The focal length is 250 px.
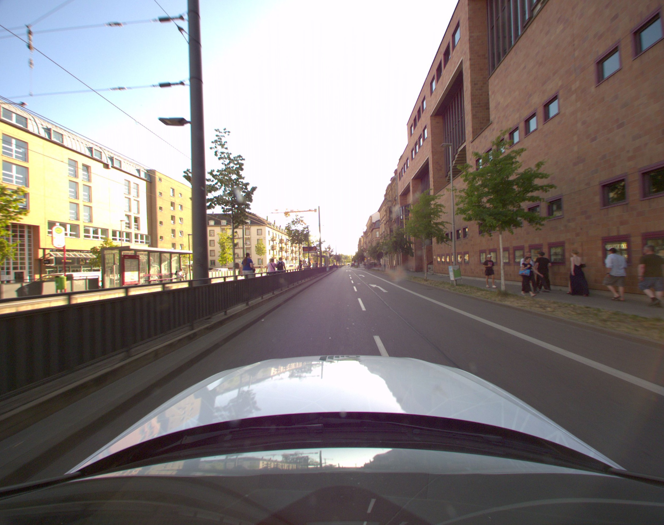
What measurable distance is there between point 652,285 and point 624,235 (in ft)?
6.66

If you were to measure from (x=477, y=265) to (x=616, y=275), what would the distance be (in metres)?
9.87

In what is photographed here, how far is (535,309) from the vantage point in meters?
7.46

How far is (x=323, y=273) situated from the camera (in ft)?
110

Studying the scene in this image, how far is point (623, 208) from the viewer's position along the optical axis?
26.5 feet

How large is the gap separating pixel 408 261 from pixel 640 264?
35523 millimetres

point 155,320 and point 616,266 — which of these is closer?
point 155,320

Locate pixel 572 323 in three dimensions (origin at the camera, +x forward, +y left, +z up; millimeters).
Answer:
(6060, -5971, -1494)

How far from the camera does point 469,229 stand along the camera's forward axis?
18591 mm

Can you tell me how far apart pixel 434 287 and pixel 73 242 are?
4337 cm

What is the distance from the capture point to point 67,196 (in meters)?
32.0

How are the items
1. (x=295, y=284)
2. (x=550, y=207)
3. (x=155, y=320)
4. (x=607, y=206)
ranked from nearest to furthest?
1. (x=155, y=320)
2. (x=607, y=206)
3. (x=550, y=207)
4. (x=295, y=284)

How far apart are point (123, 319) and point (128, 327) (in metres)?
0.15

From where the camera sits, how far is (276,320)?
22.6 ft

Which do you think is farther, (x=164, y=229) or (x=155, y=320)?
(x=164, y=229)

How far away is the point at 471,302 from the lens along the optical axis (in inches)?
383

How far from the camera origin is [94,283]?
15742 mm

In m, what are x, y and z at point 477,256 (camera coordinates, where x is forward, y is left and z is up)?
(17.63, -10.41, 0.42)

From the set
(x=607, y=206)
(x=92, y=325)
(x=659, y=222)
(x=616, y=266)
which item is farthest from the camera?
(x=607, y=206)

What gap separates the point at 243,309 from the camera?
7.15m

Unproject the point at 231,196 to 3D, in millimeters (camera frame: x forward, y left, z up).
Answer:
(8523, 3434, 2211)

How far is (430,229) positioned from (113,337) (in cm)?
1960

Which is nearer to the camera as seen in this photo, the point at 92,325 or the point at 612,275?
the point at 92,325
